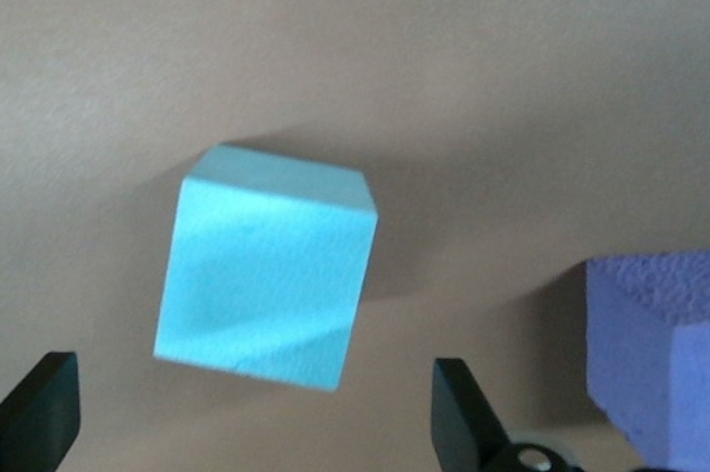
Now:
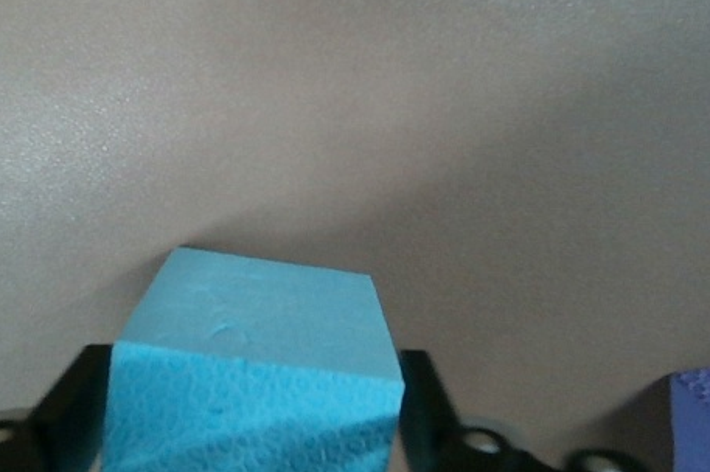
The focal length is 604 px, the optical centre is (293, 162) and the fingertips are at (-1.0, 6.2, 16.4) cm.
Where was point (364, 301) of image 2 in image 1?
[354, 183]
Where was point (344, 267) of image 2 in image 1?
[344, 165]
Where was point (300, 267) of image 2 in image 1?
[309, 163]
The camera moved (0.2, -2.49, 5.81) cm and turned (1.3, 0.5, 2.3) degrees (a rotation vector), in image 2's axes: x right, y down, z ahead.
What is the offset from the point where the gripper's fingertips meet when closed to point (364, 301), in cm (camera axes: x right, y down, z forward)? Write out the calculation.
Same point in image 1: (354, 183)
Lens distortion: small
Corrected for the turn = (354, 183) rotated by (-1.3, -0.5, -2.3) degrees = (350, 194)
Disparity in y = 194 − 301 = -107 px
Pixels from centre = 194 − 162 = 32 px
Depth = (focal length × move down − pixels from centre × move ahead) / disparity = (604 × (-2.49) − 32 × 5.81) / (-107) = (-1503.96 − 185.92) / (-107) = -1689.88 / (-107) = 15.8 cm
Right of the camera = (x − centre x) × depth / focal length = (364 − 293) × 15.8 / 604 = 1.9 cm
Down from the camera = (y − centre y) × depth / focal length = (301 − 162) × 15.8 / 604 = 3.6 cm
Offset = (right, down, depth) − fingertips = (1.9, 3.6, 15.8) − (-1.0, 6.2, 16.4) = (2.9, -2.6, -0.6) cm
Is that point where the fingertips would close? no
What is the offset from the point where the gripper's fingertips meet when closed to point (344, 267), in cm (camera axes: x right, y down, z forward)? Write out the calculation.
Same point in image 1: (344, 165)
Lens distortion: small
Corrected for the turn = (344, 165) rotated by (-1.3, -0.5, -2.3) degrees = (339, 177)
Disparity in y = 177 − 267 = -90 px
Pixels from centre = 177 − 162 = 15 px
Depth = (focal length × move down − pixels from centre × move ahead) / disparity = (604 × (-2.49) − 15 × 5.81) / (-90) = (-1503.96 − 87.15) / (-90) = -1591.11 / (-90) = 17.7 cm
Right of the camera = (x − centre x) × depth / focal length = (344 − 293) × 17.7 / 604 = 1.5 cm
Down from the camera = (y − centre y) × depth / focal length = (267 − 162) × 17.7 / 604 = 3.1 cm
Offset = (right, down, depth) − fingertips = (1.5, 3.1, 17.7) − (-1.0, 6.2, 16.4) = (2.5, -3.1, 1.3) cm
Is that point where the fingertips would close? no
